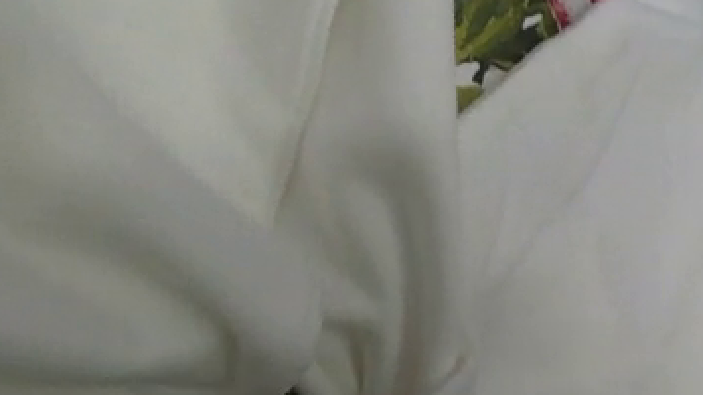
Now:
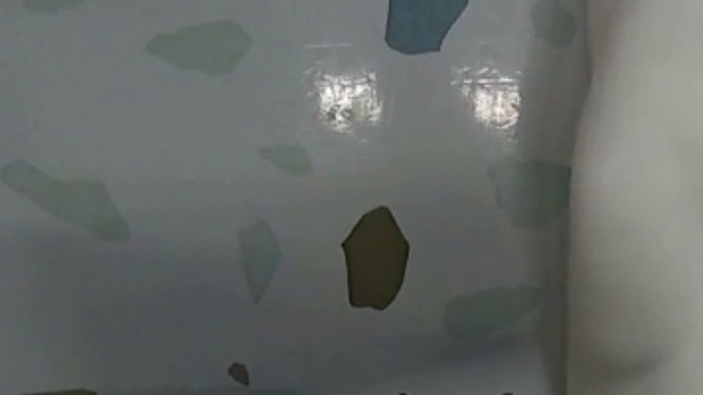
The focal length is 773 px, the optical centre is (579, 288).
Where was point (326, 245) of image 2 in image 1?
out of view
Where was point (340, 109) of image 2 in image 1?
out of view
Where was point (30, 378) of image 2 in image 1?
out of view
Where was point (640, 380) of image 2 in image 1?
out of view
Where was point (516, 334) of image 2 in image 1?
out of view
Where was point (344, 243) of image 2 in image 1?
out of view
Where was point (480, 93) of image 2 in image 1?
out of view
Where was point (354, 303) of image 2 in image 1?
out of view
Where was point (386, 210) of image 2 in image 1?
out of view
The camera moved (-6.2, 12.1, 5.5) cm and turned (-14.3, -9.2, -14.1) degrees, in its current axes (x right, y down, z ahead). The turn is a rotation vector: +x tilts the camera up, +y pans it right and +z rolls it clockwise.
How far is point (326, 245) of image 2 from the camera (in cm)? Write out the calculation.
Match in image 1: out of view, so can't triangulate
Estimated depth: about 13.6 cm
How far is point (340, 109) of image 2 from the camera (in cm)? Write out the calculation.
Match in image 1: out of view, so can't triangulate
Estimated depth: about 12.7 cm
